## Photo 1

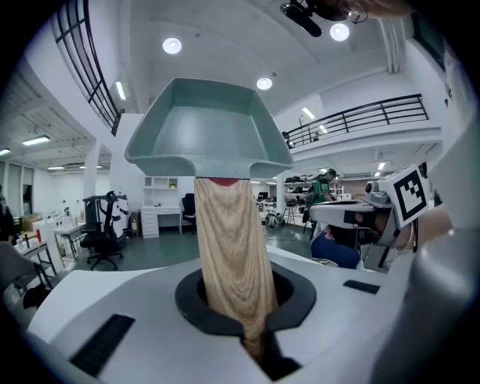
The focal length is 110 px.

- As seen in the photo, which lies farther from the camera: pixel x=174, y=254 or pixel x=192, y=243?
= pixel x=192, y=243
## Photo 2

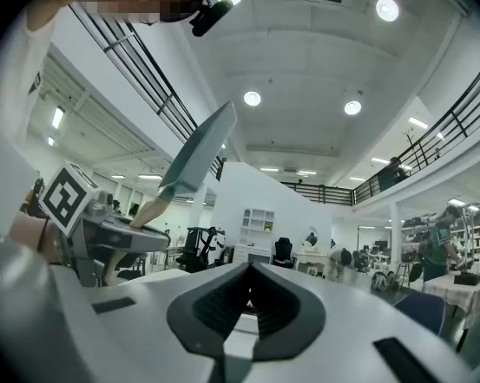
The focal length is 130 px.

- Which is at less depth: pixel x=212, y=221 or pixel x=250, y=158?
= pixel x=212, y=221
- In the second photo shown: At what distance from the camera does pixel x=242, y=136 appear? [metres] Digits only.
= 6.68
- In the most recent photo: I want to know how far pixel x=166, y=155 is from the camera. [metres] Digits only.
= 2.77
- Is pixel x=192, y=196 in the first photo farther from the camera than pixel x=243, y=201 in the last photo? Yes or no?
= No.
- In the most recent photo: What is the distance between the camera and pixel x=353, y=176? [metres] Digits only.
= 6.31
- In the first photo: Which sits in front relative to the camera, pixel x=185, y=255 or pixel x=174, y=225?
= pixel x=185, y=255
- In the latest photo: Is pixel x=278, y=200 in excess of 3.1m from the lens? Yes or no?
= Yes.
